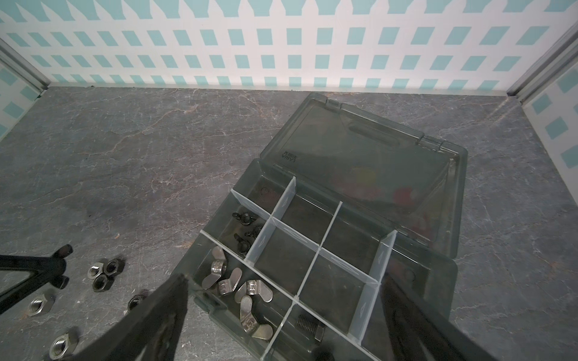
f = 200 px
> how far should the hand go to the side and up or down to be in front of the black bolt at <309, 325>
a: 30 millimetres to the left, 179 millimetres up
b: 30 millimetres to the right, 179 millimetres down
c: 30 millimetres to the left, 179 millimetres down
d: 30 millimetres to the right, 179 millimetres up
b
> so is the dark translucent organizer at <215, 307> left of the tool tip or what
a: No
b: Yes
b
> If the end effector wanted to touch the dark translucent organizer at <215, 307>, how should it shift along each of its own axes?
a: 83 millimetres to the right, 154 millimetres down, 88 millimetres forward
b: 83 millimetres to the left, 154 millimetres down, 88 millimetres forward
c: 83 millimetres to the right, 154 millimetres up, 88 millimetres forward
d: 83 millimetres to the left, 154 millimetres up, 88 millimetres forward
b
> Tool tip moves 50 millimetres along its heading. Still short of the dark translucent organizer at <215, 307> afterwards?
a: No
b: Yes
b
